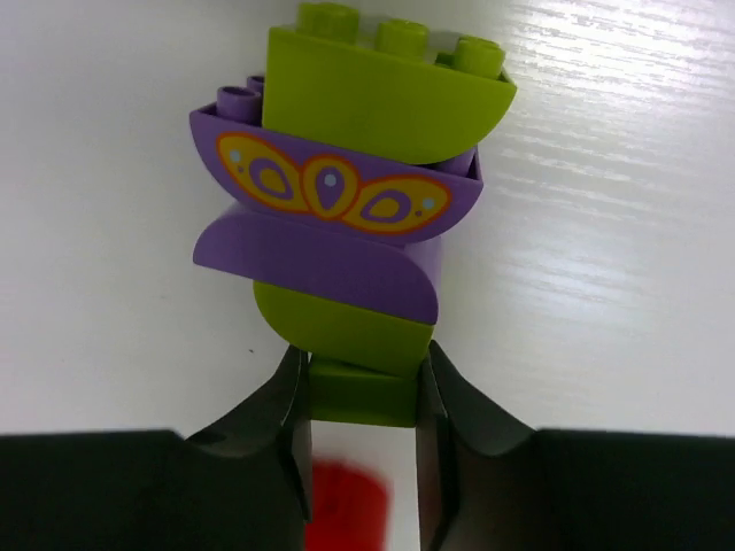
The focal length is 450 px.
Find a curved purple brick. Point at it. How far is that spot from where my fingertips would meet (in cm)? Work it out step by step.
Where the fingertips would meet: at (367, 346), depth ≈ 14.9 cm
Curved purple brick: at (384, 278), depth ≈ 10.6 cm
Ahead = object depth - fingertip depth = 10.6 - 14.9 = -4.3 cm
Right of the fingertips ≈ 0.5 cm
Down from the fingertips ≈ -2.2 cm
Distance = √(ahead² + right² + down²) = √((-4.3)² + 0.5² + (-2.2)²) = 4.9 cm
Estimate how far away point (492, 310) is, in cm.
14.4
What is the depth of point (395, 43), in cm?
8.4
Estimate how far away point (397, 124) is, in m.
0.087
